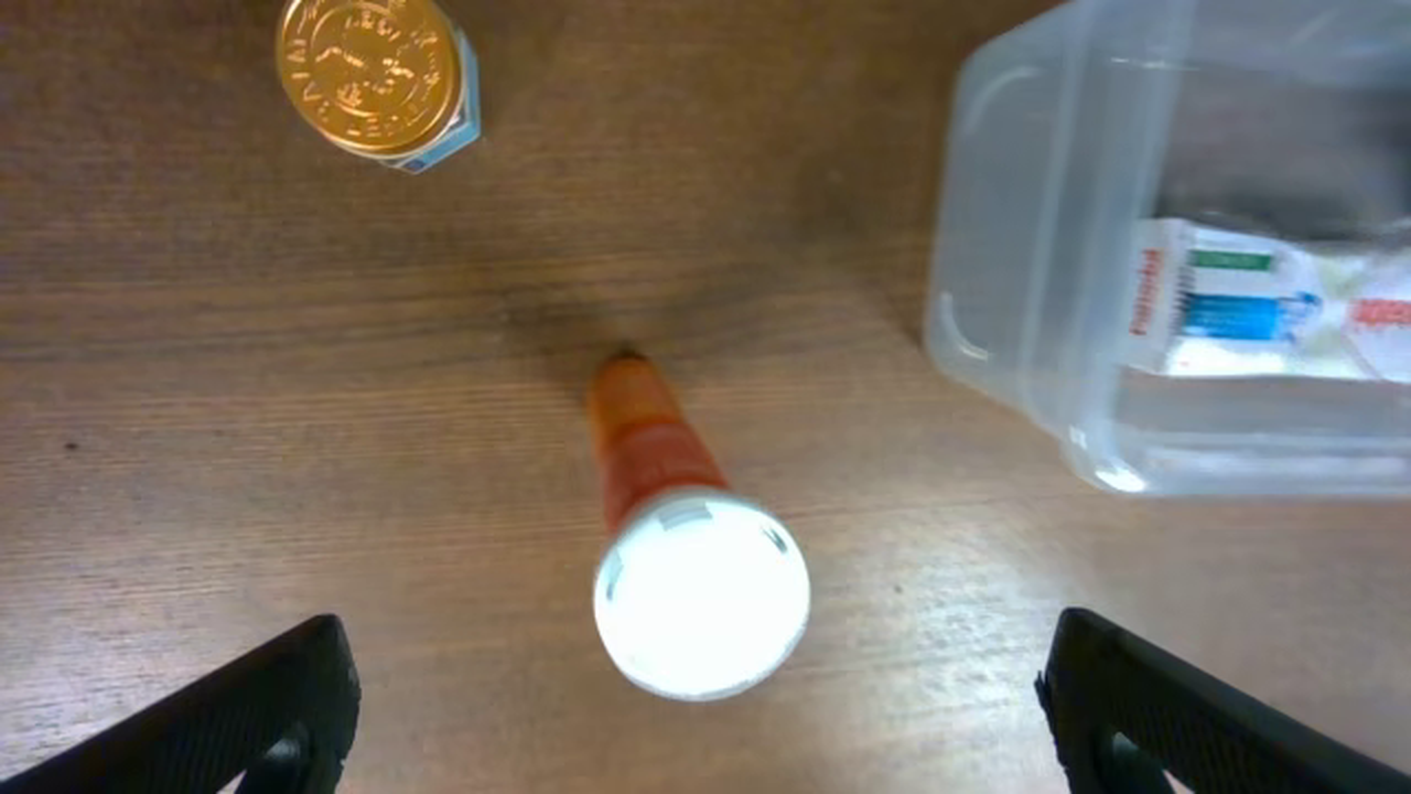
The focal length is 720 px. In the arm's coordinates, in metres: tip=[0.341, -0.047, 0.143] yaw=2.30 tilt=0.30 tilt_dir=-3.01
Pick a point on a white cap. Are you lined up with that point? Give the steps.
White cap: pixel (702, 574)
Where the gripper would land: (682, 596)
Error right in the image ≈ 0.003 m
Error up in the image ≈ 0.004 m
Image right, in the arm's axes = (cos(yaw), sin(yaw)) = (cos(2.30), sin(2.30)) = (-0.666, 0.746)
Image up, in the arm's axes = (-sin(yaw), cos(yaw)) = (-0.746, -0.666)
Move = error right * image right + error up * image up = 0.003 * (-0.666, 0.746) + 0.004 * (-0.746, -0.666) = (-0.005, 0.000) m
Target = tip + move = (0.341, -0.047) + (-0.005, 0.000) = (0.336, -0.047) m
Length of the move = sqrt((-0.005)^2 + 0.000^2) = 0.005 m
Lined up (within 0.02 m)? 0.005 < 0.02, so yes
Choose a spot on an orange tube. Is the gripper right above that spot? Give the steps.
Orange tube: pixel (653, 455)
Where the gripper would land: (682, 596)
Error right in the image ≈ -0.001 m
Error up in the image ≈ 0.013 m
Image right, in the arm's axes = (cos(yaw), sin(yaw)) = (cos(2.30), sin(2.30)) = (-0.666, 0.746)
Image up, in the arm's axes = (-sin(yaw), cos(yaw)) = (-0.746, -0.666)
Move = error right * image right + error up * image up = -0.001 * (-0.666, 0.746) + 0.013 * (-0.746, -0.666) = (-0.009, -0.009) m
Target = tip + move = (0.341, -0.047) + (-0.009, -0.009) = (0.332, -0.056) m
Length of the move = sqrt((-0.009)^2 + (-0.009)^2) = 0.013 m
Lined up (within 0.02 m)? 0.013 < 0.02, so yes
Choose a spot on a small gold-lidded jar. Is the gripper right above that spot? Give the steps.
Small gold-lidded jar: pixel (380, 76)
Where the gripper would land: (682, 596)
Error right in the image ≈ -0.058 m
Error up in the image ≈ 0.091 m
Image right, in the arm's axes = (cos(yaw), sin(yaw)) = (cos(2.30), sin(2.30)) = (-0.666, 0.746)
Image up, in the arm's axes = (-sin(yaw), cos(yaw)) = (-0.746, -0.666)
Move = error right * image right + error up * image up = -0.058 * (-0.666, 0.746) + 0.091 * (-0.746, -0.666) = (-0.029, -0.104) m
Target = tip + move = (0.341, -0.047) + (-0.029, -0.104) = (0.312, -0.151) m
Length of the move = sqrt((-0.029)^2 + (-0.104)^2) = 0.108 m
Lined up (within 0.02 m)? 0.108 >= 0.02, so no
